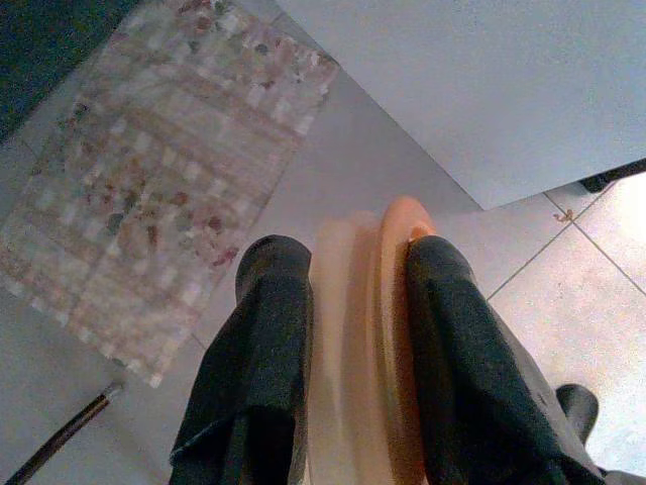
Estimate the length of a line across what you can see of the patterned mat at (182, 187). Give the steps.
Physical size ≈ 40.9 cm
Edges: (58, 117), (250, 226)
Apparent size = √((250 − 58)² + (226 − 117)²) = 221 px
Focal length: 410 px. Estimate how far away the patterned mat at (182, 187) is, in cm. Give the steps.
Depth = focal length × physical size ÷ apparent size = 410 × 40.9 ÷ 221 = 75.9 cm
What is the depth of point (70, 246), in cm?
73.2
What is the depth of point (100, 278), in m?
0.725
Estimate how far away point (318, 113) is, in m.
0.695
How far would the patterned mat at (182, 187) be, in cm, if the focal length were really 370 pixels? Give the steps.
Depth = focal length × physical size ÷ apparent size = 370 × 40.9 ÷ 221 = 68.5 cm
